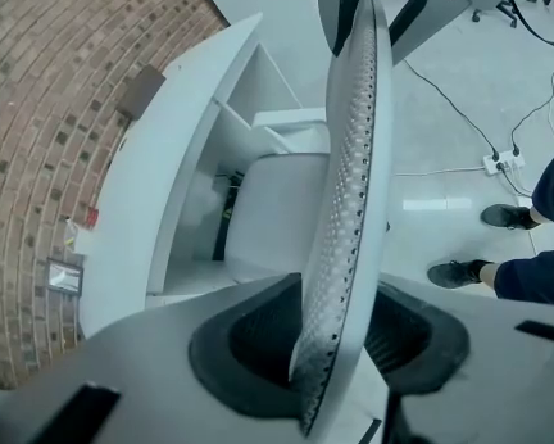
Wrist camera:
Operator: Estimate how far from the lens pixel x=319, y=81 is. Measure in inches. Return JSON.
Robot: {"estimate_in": 43.8}
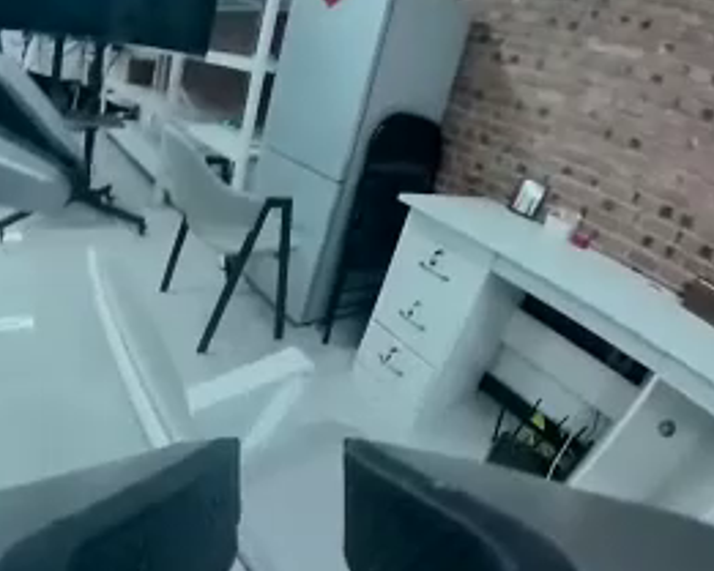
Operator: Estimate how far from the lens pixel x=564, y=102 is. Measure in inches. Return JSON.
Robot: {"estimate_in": 54.7}
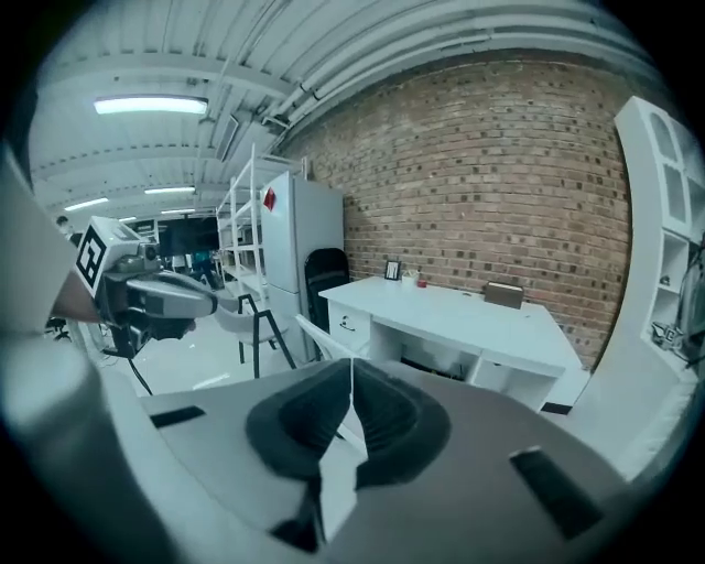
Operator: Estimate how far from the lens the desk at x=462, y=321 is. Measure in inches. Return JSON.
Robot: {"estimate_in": 23.1}
